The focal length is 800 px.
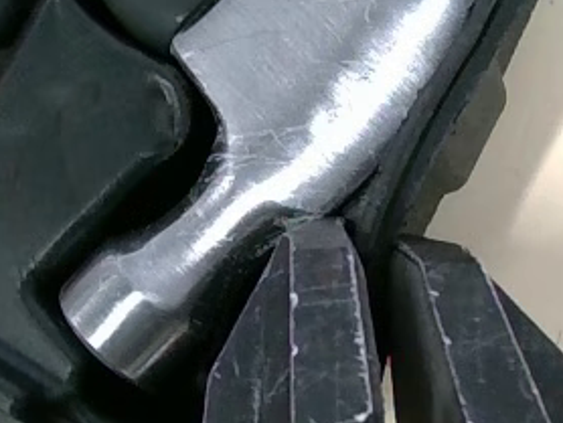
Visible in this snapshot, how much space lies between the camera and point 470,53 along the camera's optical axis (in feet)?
0.359

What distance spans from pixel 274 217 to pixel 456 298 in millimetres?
38

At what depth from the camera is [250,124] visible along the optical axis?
0.374ft

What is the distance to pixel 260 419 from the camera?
6.7 cm

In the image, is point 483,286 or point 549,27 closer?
point 483,286

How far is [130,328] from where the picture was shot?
4.46 inches

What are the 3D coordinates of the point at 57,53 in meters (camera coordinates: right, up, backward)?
(-0.033, 0.024, -0.121)

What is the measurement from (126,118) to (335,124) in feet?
0.100

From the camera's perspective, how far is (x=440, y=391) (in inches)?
2.77

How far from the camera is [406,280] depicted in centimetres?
9.3

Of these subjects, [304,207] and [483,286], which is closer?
[483,286]

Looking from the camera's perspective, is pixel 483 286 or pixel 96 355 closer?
pixel 483 286

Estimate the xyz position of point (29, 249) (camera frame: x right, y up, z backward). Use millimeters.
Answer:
(-36, -6, -116)

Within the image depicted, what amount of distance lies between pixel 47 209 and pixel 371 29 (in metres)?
0.053

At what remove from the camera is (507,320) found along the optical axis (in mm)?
77

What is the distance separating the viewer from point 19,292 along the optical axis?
4.55 inches

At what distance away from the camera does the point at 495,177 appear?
11.6 centimetres

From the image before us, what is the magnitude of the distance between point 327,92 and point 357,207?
17mm

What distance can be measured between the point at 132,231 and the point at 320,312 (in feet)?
0.163

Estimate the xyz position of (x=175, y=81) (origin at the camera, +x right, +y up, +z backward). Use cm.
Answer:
(-1.5, 1.9, -11.7)

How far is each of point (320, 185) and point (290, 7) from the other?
26 mm
